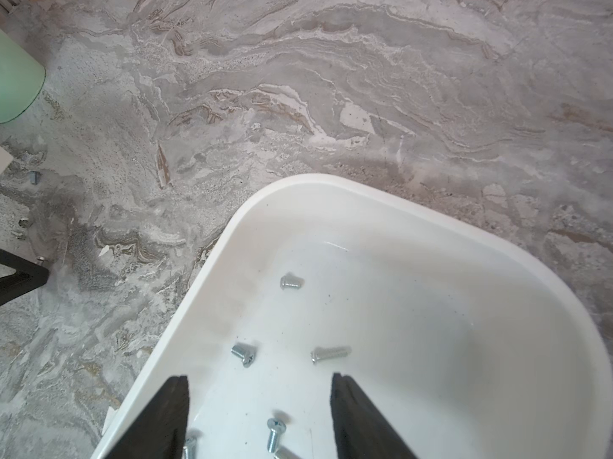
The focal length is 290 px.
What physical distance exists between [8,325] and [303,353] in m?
0.296

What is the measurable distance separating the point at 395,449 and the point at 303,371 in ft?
0.434

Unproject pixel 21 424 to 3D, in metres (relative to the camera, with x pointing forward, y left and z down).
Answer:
(0.206, 0.241, 0.155)

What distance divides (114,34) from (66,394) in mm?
430

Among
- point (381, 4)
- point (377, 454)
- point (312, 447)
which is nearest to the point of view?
point (377, 454)

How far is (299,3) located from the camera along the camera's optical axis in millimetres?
315

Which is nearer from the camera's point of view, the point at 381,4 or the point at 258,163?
the point at 258,163

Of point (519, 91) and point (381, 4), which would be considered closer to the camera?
point (519, 91)

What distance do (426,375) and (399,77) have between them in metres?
0.216

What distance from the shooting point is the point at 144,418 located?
6.7cm

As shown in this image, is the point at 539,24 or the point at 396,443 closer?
the point at 396,443

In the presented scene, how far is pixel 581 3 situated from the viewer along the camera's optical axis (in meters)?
0.252

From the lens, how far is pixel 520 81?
0.239 meters

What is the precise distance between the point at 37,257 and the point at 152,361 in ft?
0.788

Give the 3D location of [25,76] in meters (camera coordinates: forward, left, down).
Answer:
(0.343, 0.396, -0.202)

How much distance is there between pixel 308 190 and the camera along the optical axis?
0.551 ft

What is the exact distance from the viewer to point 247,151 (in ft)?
0.854

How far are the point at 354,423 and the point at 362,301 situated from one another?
0.411 feet

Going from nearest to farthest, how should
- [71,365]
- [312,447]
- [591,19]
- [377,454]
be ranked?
1. [377,454]
2. [312,447]
3. [71,365]
4. [591,19]

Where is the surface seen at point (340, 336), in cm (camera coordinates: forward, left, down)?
(19.4, -2.1, 6.6)

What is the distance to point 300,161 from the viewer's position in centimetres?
24.8

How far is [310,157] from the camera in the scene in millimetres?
248

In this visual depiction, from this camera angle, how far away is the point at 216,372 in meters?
0.194
